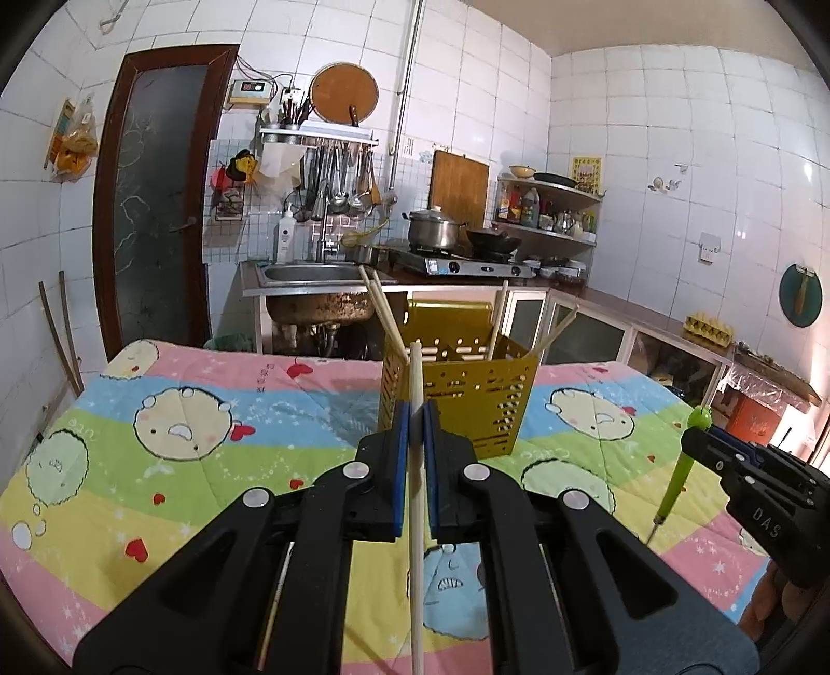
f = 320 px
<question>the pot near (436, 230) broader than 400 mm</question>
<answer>no</answer>
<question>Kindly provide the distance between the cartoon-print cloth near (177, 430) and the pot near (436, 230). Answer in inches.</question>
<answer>51.7 in</answer>
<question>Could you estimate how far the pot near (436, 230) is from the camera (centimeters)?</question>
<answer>140.9 cm</answer>
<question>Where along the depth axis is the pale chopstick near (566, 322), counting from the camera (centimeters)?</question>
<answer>30.4 cm</answer>
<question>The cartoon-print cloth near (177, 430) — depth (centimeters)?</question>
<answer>28.7 cm</answer>
